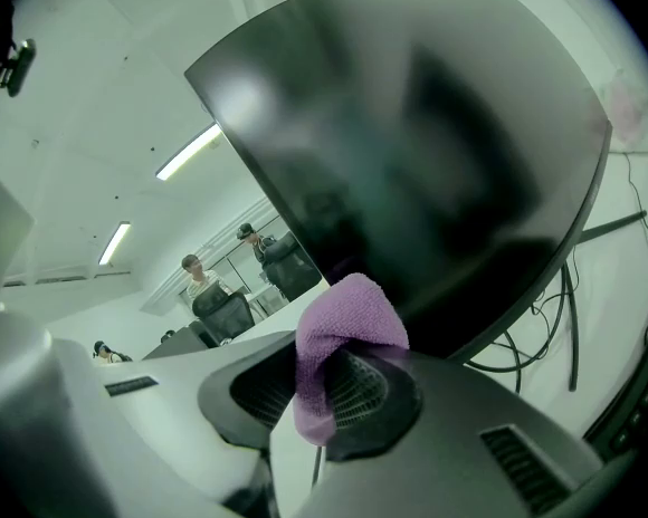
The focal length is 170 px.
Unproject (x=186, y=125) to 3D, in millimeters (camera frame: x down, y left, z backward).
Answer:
(-1933, 1977, -1558)

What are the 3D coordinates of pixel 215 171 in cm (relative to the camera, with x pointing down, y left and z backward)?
(-174.0, 215.1, -270.8)

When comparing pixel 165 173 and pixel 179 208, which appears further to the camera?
pixel 179 208

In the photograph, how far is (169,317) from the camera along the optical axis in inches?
132.26

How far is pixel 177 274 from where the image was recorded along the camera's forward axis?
286.2 centimetres

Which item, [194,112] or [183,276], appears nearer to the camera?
[194,112]

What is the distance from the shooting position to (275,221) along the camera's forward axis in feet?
11.394

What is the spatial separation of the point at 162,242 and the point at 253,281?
237.4cm

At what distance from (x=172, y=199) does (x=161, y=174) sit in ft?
4.416

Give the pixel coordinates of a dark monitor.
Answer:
(426,160)

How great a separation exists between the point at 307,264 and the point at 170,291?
409.0cm

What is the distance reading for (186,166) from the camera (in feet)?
7.057

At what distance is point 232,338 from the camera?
1.081 meters

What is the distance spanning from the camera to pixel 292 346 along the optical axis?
3.50 inches

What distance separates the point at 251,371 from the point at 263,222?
3690 millimetres

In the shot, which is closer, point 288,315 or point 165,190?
point 288,315

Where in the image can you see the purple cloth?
(341, 334)

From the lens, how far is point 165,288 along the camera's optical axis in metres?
2.962

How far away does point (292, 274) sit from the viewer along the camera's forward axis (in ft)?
4.838
